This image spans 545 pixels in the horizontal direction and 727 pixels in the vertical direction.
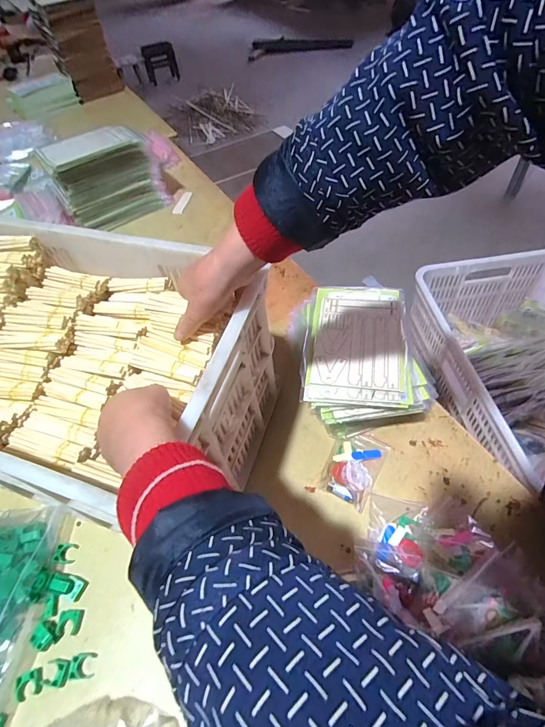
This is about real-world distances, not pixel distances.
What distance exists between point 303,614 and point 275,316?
25.19 inches

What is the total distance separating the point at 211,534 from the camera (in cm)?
18.8

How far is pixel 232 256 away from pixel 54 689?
20.28 inches

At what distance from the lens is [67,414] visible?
0.425 meters

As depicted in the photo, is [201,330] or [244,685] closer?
[244,685]

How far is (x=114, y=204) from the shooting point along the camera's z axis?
93.0 cm

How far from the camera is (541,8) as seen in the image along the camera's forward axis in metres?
0.180

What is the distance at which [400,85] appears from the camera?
0.223 meters

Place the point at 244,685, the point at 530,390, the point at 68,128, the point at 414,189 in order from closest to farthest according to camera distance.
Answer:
the point at 244,685 < the point at 414,189 < the point at 530,390 < the point at 68,128

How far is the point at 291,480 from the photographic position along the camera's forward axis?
550 millimetres

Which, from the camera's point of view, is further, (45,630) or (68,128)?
(68,128)

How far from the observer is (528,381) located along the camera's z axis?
0.829 metres

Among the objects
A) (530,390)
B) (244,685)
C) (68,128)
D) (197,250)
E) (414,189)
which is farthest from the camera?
(68,128)

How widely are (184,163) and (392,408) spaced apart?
971 millimetres

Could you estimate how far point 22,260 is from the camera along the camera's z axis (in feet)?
1.687

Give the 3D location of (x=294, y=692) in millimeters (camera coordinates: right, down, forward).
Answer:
(8, 117, 132)

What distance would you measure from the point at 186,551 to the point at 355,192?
25.2cm

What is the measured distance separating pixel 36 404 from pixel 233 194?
213.3 cm

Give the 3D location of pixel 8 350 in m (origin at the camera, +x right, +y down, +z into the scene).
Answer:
(-0.340, -0.016, 0.481)

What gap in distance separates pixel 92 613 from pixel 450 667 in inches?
18.76

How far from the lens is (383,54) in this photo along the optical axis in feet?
0.783

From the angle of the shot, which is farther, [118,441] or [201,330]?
[201,330]

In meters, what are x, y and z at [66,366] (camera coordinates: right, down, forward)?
(-0.255, 0.003, 0.464)
